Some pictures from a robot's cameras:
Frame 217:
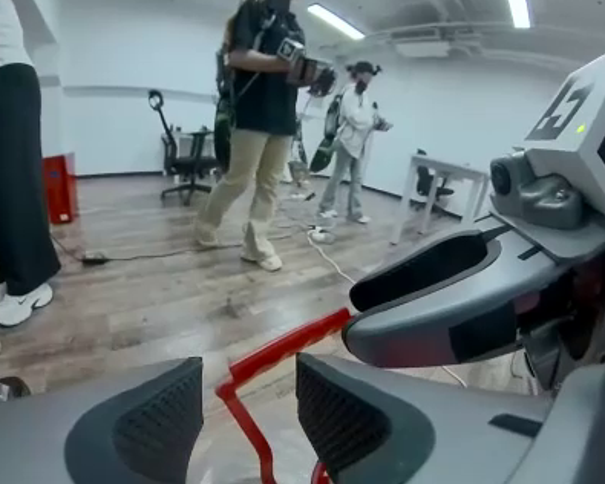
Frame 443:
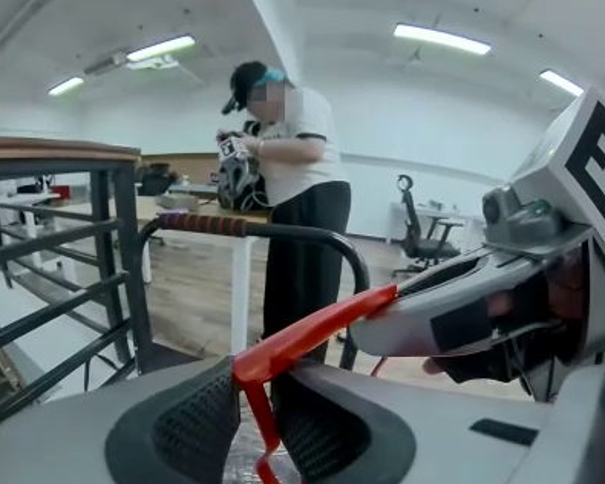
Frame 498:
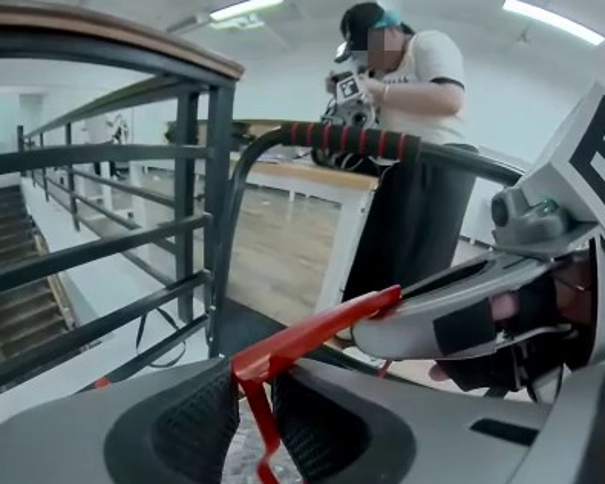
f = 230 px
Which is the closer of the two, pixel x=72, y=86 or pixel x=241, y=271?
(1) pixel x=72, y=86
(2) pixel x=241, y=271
(2) pixel x=241, y=271
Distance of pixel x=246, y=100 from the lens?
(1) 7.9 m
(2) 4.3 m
(2) 4.3 m
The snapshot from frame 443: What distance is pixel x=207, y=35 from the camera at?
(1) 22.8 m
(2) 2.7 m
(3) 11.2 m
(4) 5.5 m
(2) 2.7 m
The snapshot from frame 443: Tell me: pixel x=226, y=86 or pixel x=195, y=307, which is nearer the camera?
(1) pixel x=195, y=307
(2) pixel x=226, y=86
(1) pixel x=195, y=307
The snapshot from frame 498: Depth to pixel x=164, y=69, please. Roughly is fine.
0.3 m.
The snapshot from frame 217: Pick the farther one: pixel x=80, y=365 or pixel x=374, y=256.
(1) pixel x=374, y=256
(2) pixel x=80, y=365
(1) pixel x=374, y=256
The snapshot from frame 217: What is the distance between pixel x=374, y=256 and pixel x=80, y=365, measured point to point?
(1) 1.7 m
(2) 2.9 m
(1) 1.7 m
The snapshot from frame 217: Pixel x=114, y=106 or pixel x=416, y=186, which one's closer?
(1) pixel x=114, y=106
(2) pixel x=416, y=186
(1) pixel x=114, y=106
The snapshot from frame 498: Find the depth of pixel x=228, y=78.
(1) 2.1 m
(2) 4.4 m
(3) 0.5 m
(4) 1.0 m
(3) 0.5 m
